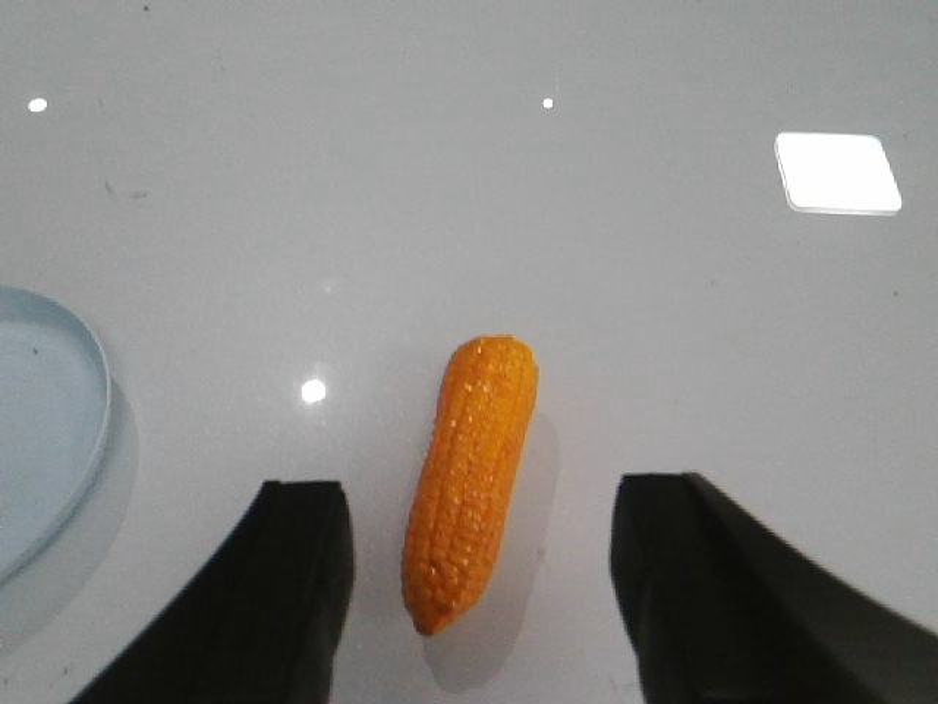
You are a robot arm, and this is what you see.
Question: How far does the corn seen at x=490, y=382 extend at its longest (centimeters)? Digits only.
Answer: 13.1

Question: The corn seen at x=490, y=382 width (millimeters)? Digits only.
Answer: 38

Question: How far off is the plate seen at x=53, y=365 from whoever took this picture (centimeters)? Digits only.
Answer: 38.2

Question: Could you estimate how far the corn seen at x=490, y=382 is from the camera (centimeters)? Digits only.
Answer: 31.9

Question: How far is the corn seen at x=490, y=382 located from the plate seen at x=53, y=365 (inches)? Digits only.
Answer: 9.3

